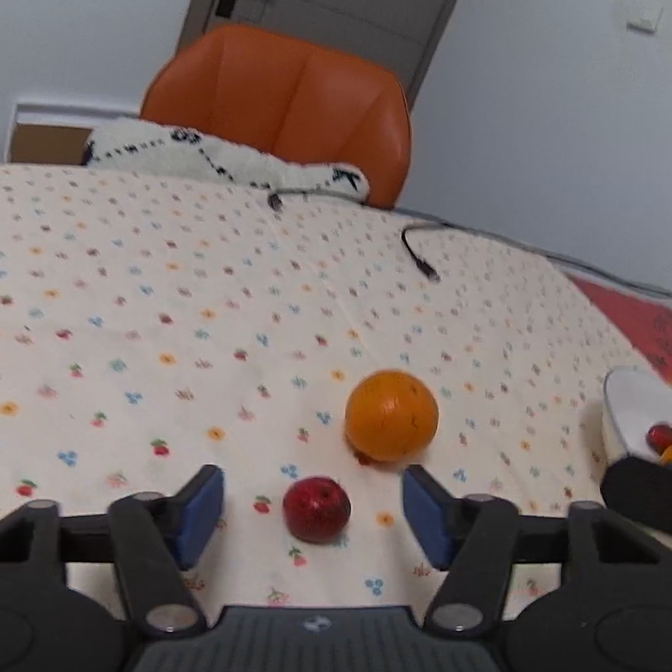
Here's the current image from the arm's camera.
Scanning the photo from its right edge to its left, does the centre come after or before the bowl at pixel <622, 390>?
after
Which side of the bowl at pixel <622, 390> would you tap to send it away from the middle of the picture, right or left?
left
